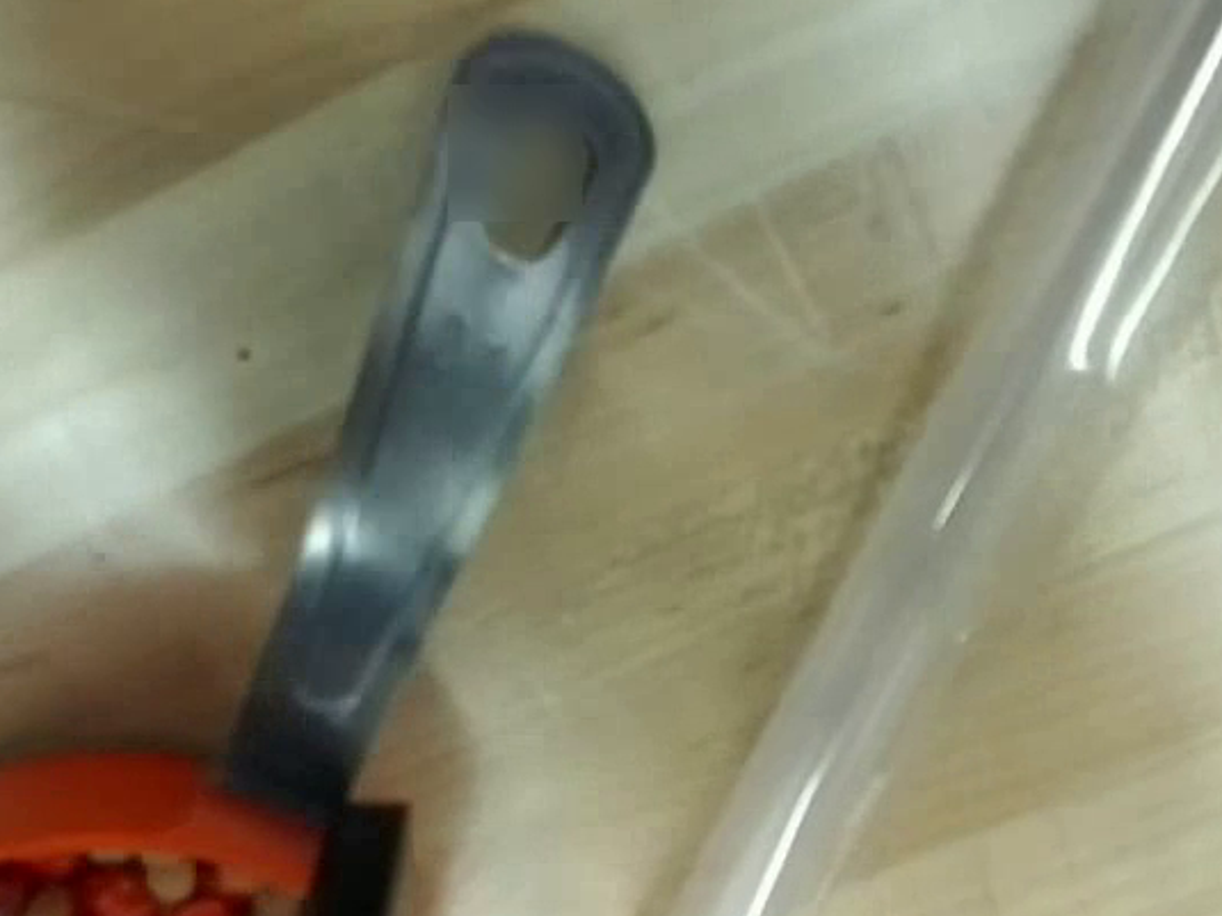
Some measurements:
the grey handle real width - 1.8 cm.
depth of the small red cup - 17.7 cm.
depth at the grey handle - 16.7 cm.
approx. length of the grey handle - 8.4 cm.
